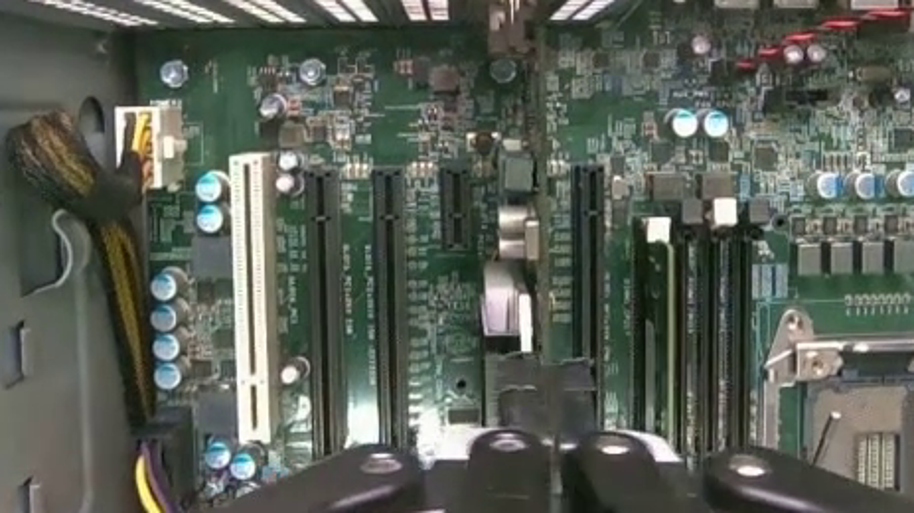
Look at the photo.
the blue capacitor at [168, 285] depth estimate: 23.3 cm
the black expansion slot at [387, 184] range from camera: 23.9 cm
